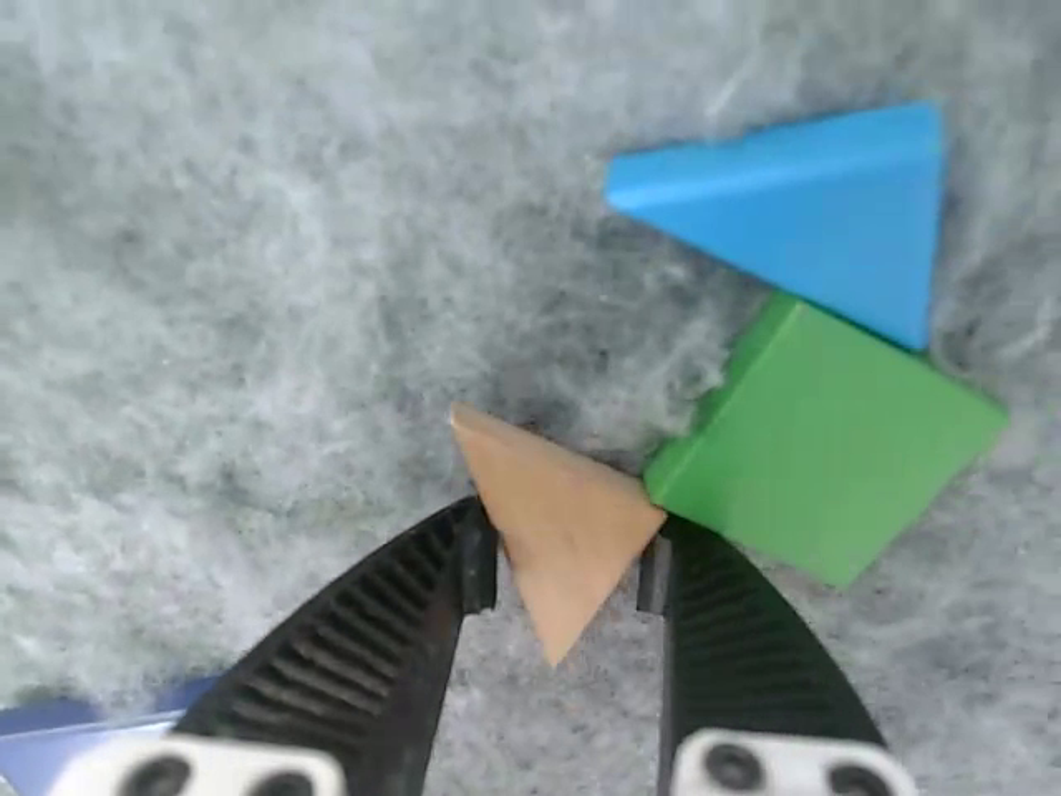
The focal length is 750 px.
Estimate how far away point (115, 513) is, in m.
0.14
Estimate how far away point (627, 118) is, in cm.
10.1
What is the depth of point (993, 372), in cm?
11.5
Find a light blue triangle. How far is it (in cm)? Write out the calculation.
Location: (804, 208)
Edge pixels: (605, 192), (938, 228)
Size in the image = √((938 - 605)² + (228 - 192)²) = 335 px
Real size ≈ 4.4 cm
Depth = focal length × real size / size in the image = 750 × 4.4 / 335 = 9.9 cm
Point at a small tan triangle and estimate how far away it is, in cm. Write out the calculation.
Location: (561, 518)
Edge pixels: (501, 535), (636, 478)
Size in the image = √((636 - 501)² + (535 - 478)²) = 147 px
Real size ≈ 2.5 cm
Depth = focal length × real size / size in the image = 750 × 2.5 / 147 = 12.8 cm
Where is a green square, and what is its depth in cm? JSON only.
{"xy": [824, 435], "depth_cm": 11.7}
